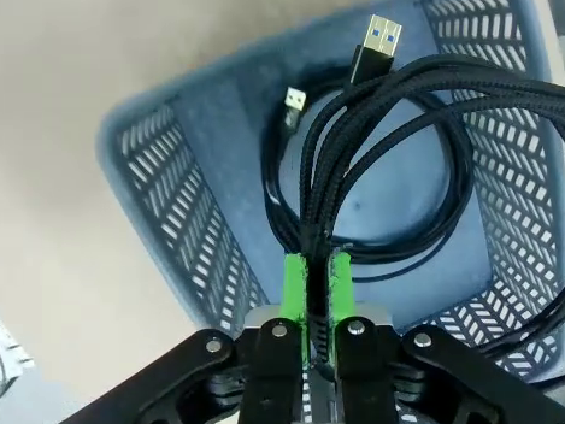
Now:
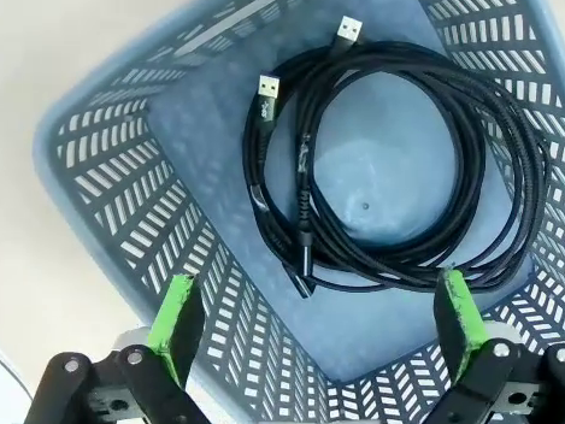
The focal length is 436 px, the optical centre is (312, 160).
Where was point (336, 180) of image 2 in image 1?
hidden
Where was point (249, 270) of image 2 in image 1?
[245, 250]
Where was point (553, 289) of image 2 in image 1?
[508, 298]
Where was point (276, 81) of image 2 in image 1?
[303, 95]
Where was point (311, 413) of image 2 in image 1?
hidden
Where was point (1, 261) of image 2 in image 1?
[3, 220]
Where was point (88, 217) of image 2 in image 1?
[139, 200]
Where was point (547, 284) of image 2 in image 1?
[503, 293]
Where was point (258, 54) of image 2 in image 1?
[286, 61]
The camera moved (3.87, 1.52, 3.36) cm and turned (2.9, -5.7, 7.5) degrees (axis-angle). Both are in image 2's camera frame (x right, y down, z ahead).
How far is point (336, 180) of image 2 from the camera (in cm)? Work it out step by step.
Same point in image 1: hidden, so can't triangulate
Depth by eye ≈ 30.0 cm
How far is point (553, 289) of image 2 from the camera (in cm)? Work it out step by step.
Same point in image 1: (508, 298)
Lens distortion: too large to triangulate
Depth by eye ≈ 29.5 cm
